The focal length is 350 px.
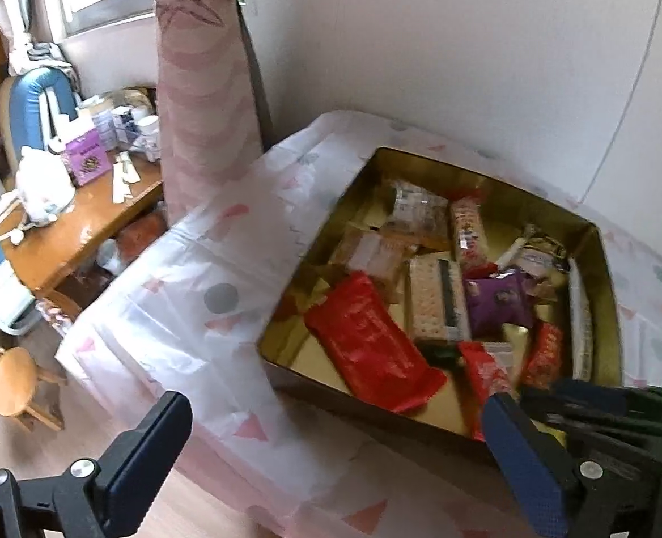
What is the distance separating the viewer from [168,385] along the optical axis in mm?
237

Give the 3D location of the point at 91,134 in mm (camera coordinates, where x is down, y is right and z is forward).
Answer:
(-364, -629, 707)

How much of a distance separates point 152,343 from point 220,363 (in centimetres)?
6.6

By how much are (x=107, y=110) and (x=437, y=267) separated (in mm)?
1020

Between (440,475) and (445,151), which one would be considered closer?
(440,475)

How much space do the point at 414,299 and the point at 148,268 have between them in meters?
0.259

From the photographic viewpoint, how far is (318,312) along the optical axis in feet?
0.922

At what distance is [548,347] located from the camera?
0.249m

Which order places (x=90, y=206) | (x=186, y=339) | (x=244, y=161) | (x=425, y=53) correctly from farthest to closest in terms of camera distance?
(x=90, y=206)
(x=244, y=161)
(x=425, y=53)
(x=186, y=339)

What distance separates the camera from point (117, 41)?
2.437 feet

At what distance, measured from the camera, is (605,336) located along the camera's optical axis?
0.239 metres

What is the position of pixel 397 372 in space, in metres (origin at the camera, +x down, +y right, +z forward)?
(0.072, 0.046, 0.231)

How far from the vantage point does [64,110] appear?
900 mm

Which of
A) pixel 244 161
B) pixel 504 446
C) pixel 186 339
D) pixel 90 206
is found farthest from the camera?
pixel 90 206

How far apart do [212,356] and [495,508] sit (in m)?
0.249

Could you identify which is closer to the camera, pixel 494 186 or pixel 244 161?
pixel 494 186

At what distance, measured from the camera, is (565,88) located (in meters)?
0.338

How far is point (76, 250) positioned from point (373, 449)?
733 mm

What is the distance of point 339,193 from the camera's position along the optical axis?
398 millimetres

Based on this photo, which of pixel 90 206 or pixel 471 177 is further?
pixel 90 206

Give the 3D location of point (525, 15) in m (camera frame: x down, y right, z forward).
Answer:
(-0.330, 0.247, 0.304)

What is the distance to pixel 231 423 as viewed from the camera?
22.6 cm

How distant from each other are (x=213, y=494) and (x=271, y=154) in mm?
404
